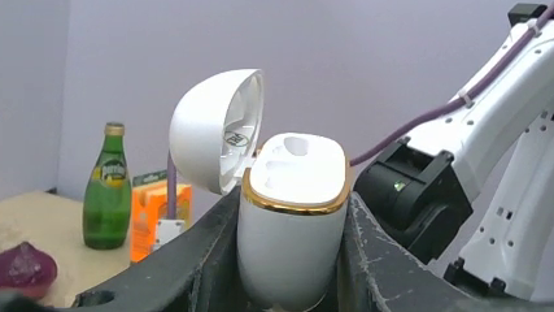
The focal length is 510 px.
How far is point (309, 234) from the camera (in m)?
0.10
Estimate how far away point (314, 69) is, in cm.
81.5
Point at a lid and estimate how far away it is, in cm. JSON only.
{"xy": [217, 118], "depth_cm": 11.7}
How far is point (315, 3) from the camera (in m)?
0.80
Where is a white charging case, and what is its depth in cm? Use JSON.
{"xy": [297, 178], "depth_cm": 11.3}
